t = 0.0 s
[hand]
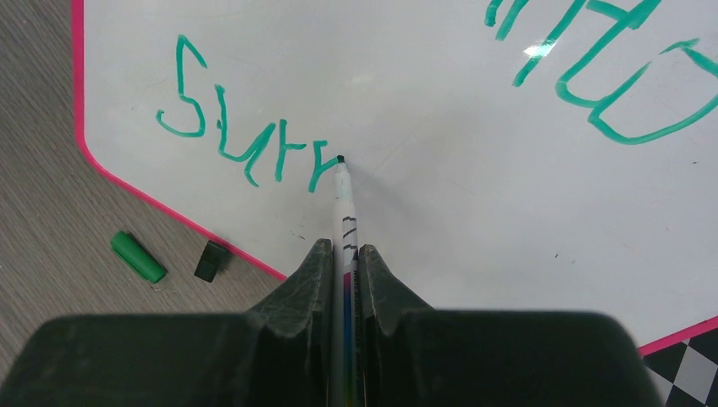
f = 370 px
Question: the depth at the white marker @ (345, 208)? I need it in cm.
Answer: 15.4 centimetres.

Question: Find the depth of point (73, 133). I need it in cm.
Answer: 25.7 centimetres.

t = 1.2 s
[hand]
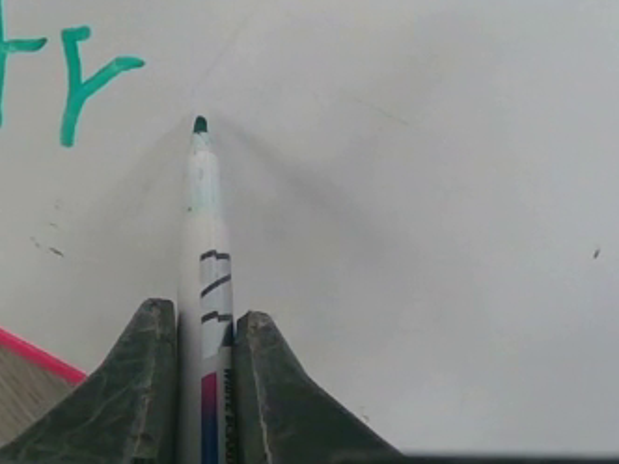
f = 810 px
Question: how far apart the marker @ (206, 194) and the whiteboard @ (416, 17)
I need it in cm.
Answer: 5.7 centimetres.

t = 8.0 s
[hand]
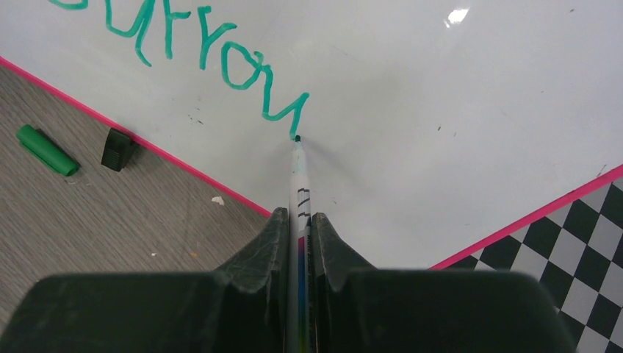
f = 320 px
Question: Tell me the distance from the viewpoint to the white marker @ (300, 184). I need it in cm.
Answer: 15.2 centimetres.

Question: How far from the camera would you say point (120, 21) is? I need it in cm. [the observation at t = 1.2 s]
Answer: 17.6 centimetres.

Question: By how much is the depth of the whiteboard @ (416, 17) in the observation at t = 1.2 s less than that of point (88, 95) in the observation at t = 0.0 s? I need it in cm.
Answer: 3.1 centimetres.

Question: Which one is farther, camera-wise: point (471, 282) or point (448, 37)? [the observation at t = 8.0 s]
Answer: Point (448, 37).

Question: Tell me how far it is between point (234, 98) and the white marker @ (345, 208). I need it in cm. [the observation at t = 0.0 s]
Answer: 8.0 centimetres.

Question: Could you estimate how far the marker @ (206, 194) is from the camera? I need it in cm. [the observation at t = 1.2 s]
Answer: 15.8 centimetres.

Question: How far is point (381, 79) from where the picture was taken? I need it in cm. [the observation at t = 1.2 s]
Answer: 17.6 centimetres.

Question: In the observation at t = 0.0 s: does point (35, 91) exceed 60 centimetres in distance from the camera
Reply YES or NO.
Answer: NO.

